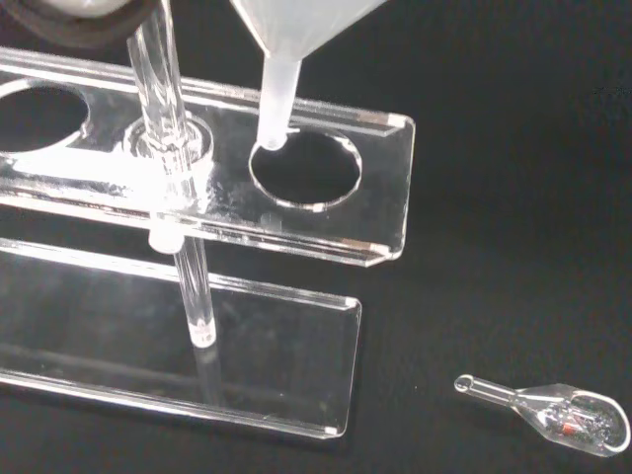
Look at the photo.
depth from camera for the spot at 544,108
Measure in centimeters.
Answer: 55.9 centimeters
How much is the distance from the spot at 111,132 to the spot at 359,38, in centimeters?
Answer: 40.4 centimeters
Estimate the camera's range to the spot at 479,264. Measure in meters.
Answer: 0.452 meters
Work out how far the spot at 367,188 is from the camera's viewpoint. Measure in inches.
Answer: 9.5 inches
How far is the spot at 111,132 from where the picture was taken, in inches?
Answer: 9.8 inches
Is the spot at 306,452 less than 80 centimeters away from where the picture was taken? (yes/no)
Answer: Yes
